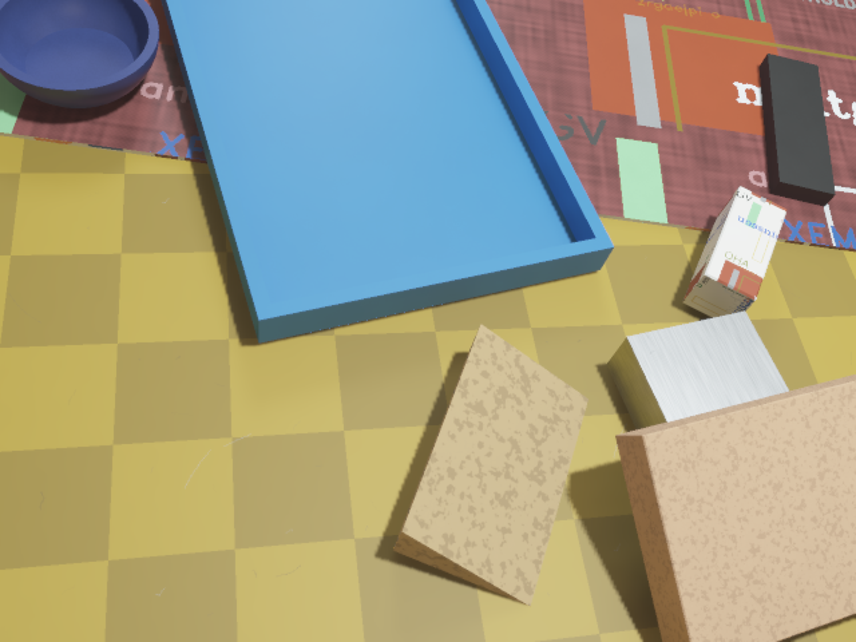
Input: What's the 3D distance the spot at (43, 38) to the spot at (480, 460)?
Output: Approx. 29 centimeters.
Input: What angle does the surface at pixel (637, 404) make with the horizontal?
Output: Approx. 90 deg.
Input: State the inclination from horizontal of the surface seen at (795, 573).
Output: Approx. 23 deg.
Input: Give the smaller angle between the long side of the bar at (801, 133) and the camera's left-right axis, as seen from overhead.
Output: Approx. 82 deg.
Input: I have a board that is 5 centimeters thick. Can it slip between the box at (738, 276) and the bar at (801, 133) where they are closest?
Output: No.
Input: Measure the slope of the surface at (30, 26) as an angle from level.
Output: Approx. 57 deg.
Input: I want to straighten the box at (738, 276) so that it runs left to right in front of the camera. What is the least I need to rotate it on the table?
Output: Approx. 63 deg.
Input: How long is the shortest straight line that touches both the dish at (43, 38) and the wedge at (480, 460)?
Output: Approx. 19 centimeters.
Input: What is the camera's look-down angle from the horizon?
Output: Approx. 58 deg.
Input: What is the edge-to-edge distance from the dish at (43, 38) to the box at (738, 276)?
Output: Approx. 27 centimeters.
